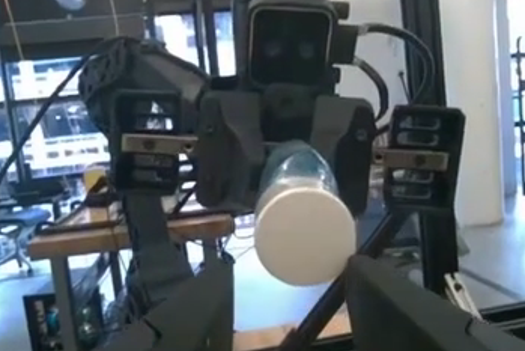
Looking at this frame, how far are the fingertips from the white cap at (303, 217)?
13 mm

